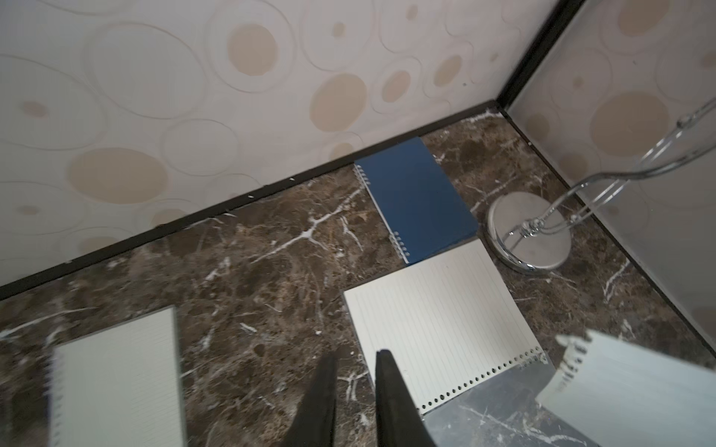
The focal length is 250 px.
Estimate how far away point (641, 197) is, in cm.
46.0
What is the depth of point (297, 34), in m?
0.309
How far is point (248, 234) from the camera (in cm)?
42.8
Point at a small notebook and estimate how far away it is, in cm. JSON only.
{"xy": [116, 383], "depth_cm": 33.1}
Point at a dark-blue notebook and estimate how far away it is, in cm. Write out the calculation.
Location: (414, 197)
Endpoints: (390, 147), (445, 251)
Apparent span = √((445 − 390)² + (251 − 147)²) = 118 px
True span ≈ 21.7 cm
Distance = focal length × true span ÷ apparent span = 250 × 21.7 ÷ 118 = 46.0 cm
